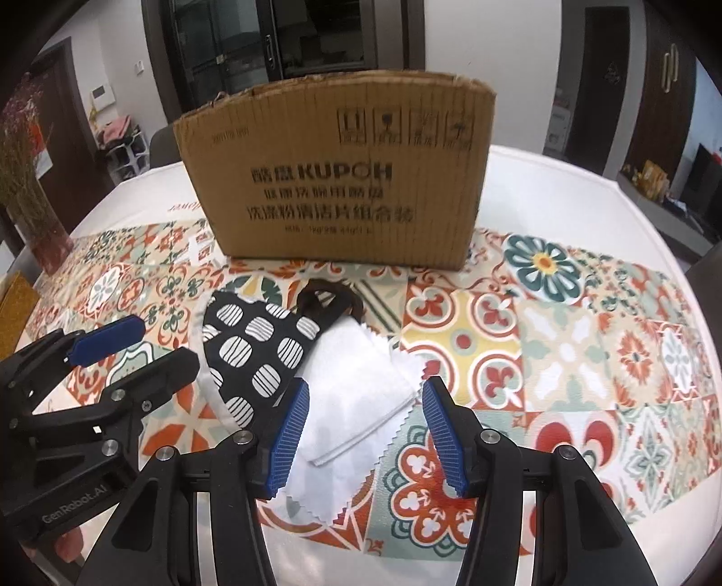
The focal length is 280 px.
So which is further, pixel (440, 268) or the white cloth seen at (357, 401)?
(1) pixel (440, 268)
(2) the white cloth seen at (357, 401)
1

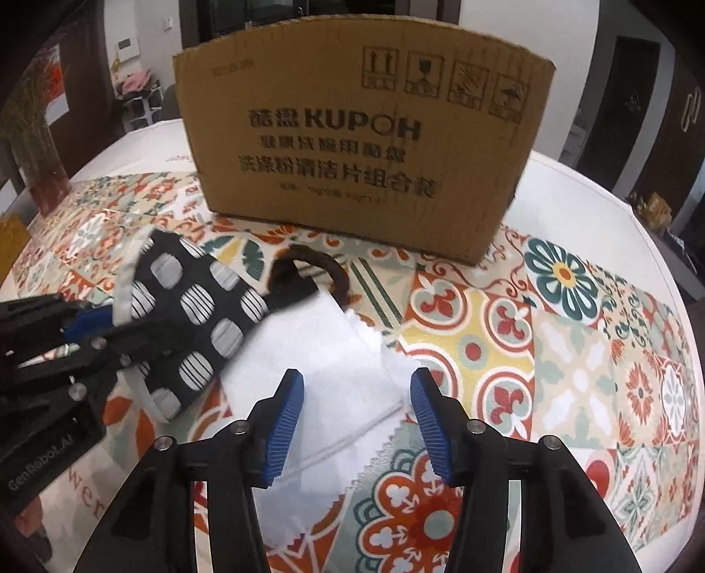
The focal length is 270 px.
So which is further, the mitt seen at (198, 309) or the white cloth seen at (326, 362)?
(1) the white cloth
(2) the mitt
1

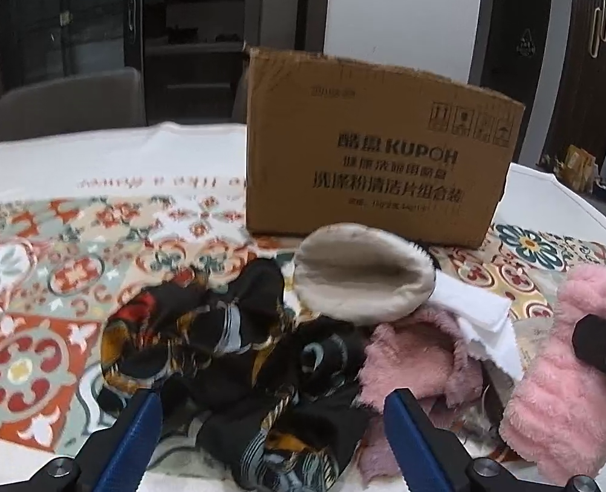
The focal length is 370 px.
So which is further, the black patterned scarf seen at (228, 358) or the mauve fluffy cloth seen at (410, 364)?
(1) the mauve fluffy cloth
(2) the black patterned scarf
1

